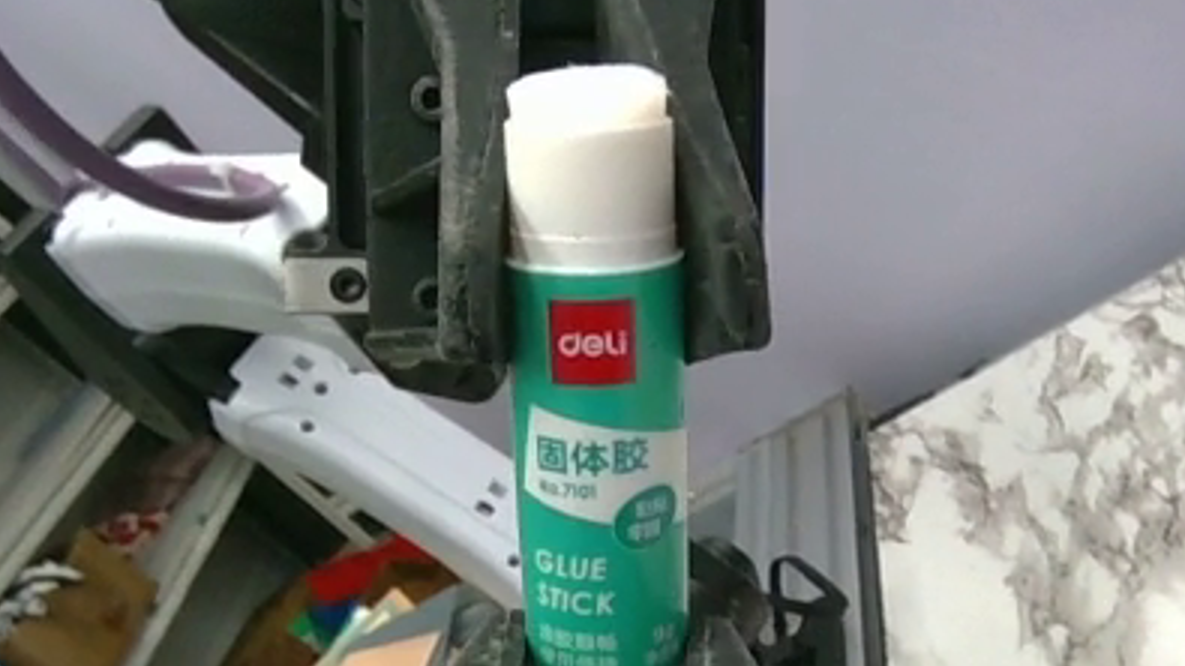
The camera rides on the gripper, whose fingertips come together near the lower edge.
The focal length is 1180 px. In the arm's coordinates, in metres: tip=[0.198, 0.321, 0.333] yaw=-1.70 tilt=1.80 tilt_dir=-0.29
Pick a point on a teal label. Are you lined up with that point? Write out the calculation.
Teal label: pixel (595, 337)
Going straight down, the gripper lands: below the image
Offset right in the image ≈ 0.027 m
Offset up in the image ≈ -0.008 m (as if seen from straight overhead; perspective puts the point's pixel above the landing spot)
Image right, in the arm's axes = (cos(yaw), sin(yaw)) = (cos(-1.70), sin(-1.70)) = (-0.129, -0.992)
Image up, in the arm's axes = (-sin(yaw), cos(yaw)) = (0.992, -0.129)
Move = offset right × image right + offset up × image up = 0.027 × (-0.129, -0.992) + (-0.008) × (0.992, -0.129) = (-0.011, -0.026) m
Goal = tip + move = (0.198, 0.321) + (-0.011, -0.026) = (0.187, 0.295) m
Distance to move = √((-0.011)² + (-0.026)²) = 0.028 m
Lined up (within 0.02 m)? 0.028 ≥ 0.02, so no
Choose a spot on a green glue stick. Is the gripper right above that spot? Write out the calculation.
Green glue stick: pixel (589, 133)
Going straight down, the gripper lands: below the image
Offset right in the image ≈ 0.039 m
Offset up in the image ≈ -0.002 m
Image right, in the arm's axes = (cos(yaw), sin(yaw)) = (cos(-1.70), sin(-1.70)) = (-0.129, -0.992)
Image up, in the arm's axes = (-sin(yaw), cos(yaw)) = (0.992, -0.129)
Move = offset right × image right + offset up × image up = 0.039 × (-0.129, -0.992) + (-0.002) × (0.992, -0.129) = (-0.007, -0.038) m
Goal = tip + move = (0.198, 0.321) + (-0.007, -0.038) = (0.191, 0.283) m
Distance to move = √((-0.007)² + (-0.038)²) = 0.039 m
Lined up (within 0.02 m)? 0.039 ≥ 0.02, so no
